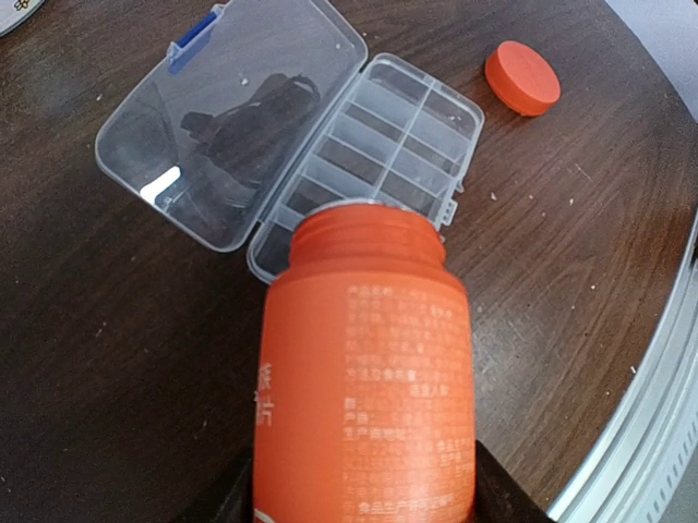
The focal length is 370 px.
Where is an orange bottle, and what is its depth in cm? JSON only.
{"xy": [364, 436], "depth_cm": 5.9}
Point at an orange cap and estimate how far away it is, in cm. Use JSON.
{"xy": [519, 75], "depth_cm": 18.9}
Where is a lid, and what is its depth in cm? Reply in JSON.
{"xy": [209, 133], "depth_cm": 14.9}
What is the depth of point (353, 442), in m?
0.059
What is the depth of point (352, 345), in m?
0.066
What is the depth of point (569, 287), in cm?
18.6
